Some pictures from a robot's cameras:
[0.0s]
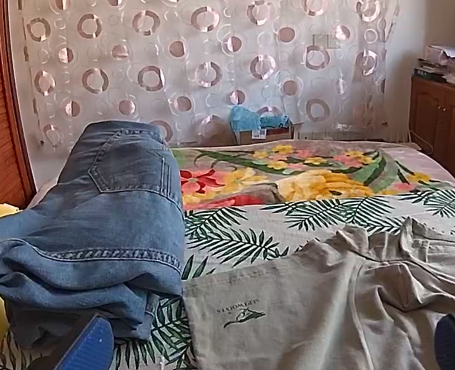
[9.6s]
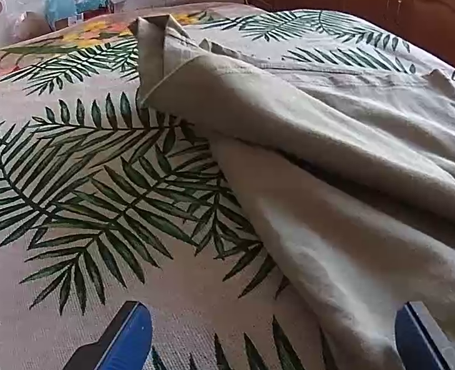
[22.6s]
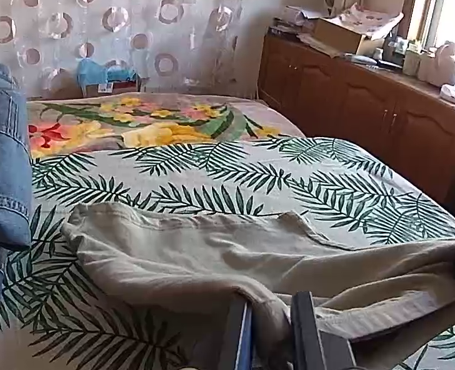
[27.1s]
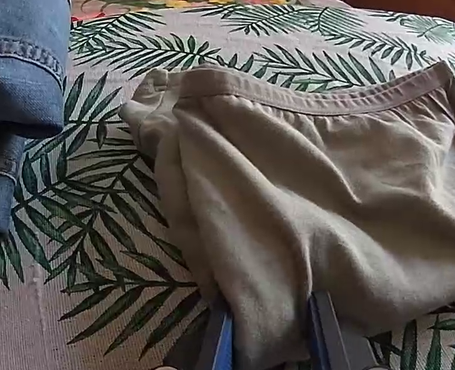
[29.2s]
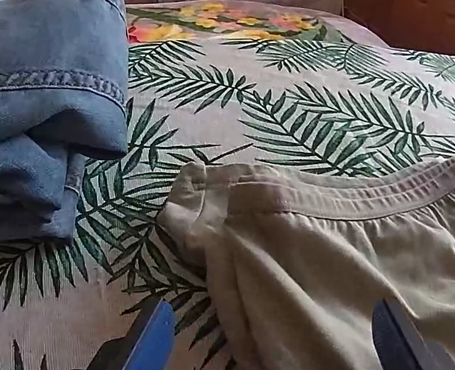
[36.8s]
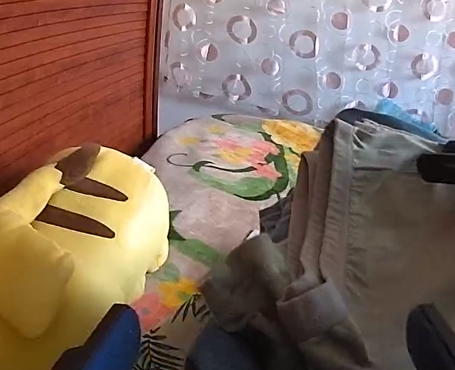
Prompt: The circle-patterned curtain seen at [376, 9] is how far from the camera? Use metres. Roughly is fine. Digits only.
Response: 1.7

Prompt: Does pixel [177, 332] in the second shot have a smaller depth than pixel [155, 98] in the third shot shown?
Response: yes

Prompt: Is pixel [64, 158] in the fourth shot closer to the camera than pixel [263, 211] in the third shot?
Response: yes

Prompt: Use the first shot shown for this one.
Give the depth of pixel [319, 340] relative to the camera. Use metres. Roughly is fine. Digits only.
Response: 0.3

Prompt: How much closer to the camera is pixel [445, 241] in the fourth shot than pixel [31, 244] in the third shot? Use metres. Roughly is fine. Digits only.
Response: 0.2

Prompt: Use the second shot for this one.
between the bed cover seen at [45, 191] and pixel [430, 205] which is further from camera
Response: bed cover seen at [45, 191]

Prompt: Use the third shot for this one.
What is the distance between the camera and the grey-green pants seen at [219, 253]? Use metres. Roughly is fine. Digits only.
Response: 0.2

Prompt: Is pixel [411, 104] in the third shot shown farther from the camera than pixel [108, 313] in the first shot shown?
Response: yes

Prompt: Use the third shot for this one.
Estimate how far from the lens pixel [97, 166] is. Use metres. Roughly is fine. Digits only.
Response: 0.4

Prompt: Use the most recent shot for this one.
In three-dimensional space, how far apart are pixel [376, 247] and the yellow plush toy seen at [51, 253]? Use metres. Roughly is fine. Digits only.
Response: 0.3

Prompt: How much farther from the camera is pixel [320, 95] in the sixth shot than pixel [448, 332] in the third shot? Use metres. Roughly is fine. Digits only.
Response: 1.7

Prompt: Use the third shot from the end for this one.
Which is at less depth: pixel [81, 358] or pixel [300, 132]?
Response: pixel [81, 358]

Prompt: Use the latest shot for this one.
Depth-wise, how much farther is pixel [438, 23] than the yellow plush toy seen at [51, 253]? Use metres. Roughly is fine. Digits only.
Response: 1.3

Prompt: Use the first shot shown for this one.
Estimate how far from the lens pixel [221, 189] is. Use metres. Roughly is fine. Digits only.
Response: 1.2

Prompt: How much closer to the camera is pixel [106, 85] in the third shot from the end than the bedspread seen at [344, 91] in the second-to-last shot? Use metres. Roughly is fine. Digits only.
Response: 0.1

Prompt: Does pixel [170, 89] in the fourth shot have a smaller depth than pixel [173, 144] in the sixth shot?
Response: yes

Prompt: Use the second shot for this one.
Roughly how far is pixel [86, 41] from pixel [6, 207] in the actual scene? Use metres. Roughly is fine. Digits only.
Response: 1.1

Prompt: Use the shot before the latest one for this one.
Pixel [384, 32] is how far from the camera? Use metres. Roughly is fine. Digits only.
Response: 1.8

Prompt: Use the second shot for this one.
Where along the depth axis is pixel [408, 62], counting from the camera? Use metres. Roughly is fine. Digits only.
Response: 0.3

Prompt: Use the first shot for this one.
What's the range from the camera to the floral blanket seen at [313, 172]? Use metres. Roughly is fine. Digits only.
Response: 1.3

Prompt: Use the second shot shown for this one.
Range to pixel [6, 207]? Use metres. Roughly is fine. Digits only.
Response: 0.2

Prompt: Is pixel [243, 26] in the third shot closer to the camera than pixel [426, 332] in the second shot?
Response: no

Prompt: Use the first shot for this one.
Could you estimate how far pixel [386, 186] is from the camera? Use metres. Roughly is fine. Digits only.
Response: 1.2

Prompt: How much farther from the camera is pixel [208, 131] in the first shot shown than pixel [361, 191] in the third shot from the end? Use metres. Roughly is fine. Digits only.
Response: 2.1

